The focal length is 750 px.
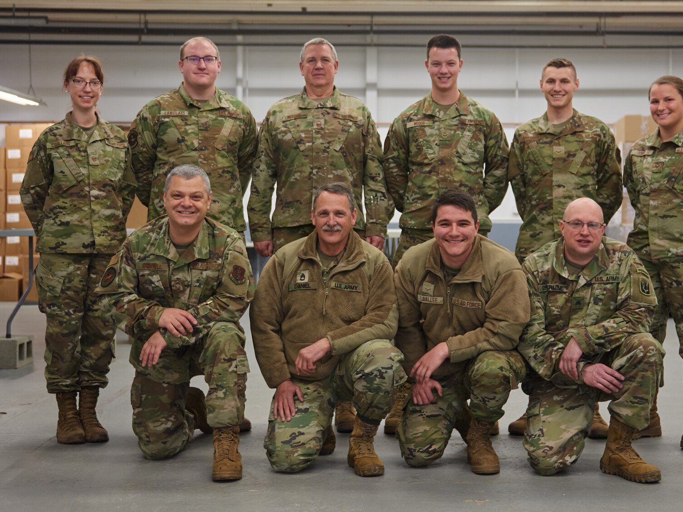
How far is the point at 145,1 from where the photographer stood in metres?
9.53

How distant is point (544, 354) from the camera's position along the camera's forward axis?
303cm

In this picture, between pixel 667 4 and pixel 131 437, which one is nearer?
pixel 131 437

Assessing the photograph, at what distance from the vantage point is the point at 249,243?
36.4 feet

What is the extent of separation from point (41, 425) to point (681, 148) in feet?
11.3

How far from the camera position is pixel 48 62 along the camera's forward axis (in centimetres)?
1193

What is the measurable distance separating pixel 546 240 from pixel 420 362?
3.63 feet

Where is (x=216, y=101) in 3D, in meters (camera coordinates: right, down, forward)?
(-0.63, -0.78, 3.83)

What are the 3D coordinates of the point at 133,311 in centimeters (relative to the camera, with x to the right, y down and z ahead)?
(-85, 23, 312)

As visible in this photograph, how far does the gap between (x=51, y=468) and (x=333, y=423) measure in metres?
1.41

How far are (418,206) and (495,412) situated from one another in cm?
121

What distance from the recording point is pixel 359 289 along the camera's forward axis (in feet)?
10.5

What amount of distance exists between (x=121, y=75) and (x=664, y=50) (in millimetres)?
8359

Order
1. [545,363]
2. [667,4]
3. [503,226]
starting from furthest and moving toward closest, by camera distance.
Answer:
[503,226], [667,4], [545,363]

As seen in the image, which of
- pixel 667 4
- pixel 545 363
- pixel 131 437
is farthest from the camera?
pixel 667 4

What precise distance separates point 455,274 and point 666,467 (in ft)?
3.86

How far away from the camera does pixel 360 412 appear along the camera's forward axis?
305 centimetres

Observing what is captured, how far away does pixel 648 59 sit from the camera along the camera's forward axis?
11.3m

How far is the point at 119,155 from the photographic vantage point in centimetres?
375

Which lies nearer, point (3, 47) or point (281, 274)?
point (281, 274)

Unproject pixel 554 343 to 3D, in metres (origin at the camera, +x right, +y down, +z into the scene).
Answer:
(0.87, 0.36, 3.03)

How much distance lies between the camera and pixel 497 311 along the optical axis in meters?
3.07

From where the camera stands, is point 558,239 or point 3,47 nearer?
point 558,239
